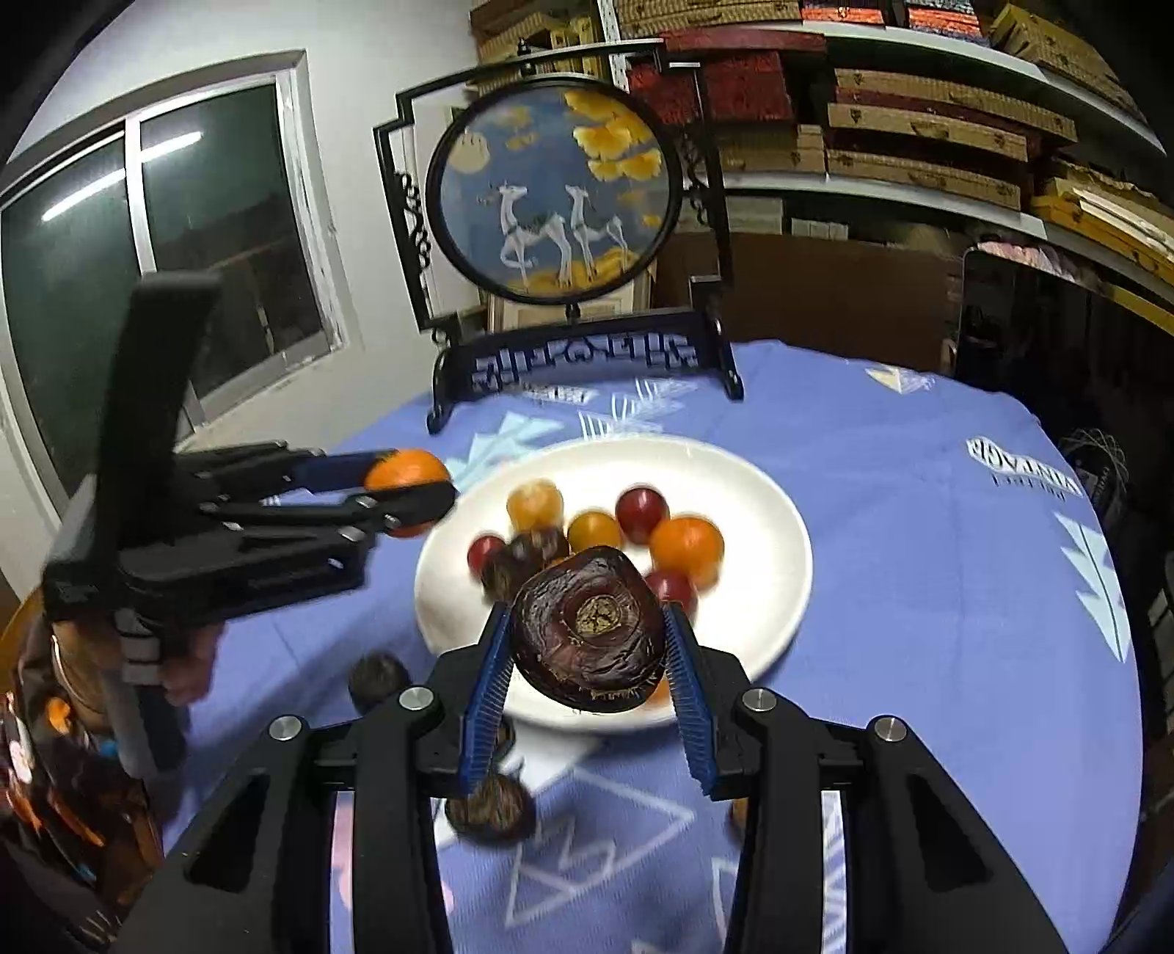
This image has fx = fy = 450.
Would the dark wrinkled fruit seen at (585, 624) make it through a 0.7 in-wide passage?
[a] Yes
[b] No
b
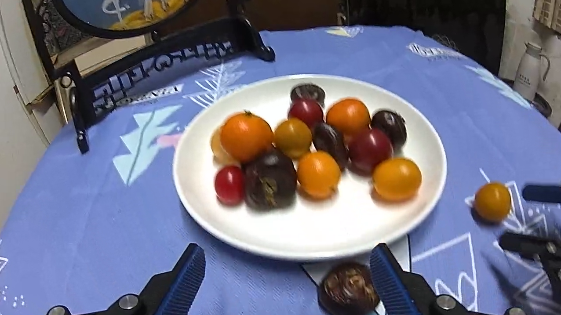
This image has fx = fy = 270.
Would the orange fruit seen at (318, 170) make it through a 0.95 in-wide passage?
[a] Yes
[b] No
b
